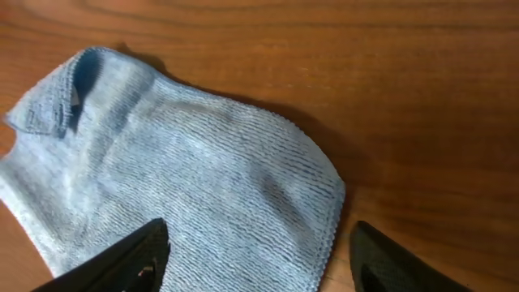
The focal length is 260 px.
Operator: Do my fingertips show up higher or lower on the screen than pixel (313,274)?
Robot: Higher.
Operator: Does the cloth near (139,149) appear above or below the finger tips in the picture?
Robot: Above.
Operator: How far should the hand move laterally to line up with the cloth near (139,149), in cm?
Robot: Left 7.4cm.
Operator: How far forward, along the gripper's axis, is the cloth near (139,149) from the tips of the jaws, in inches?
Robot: Approximately 3.0in.
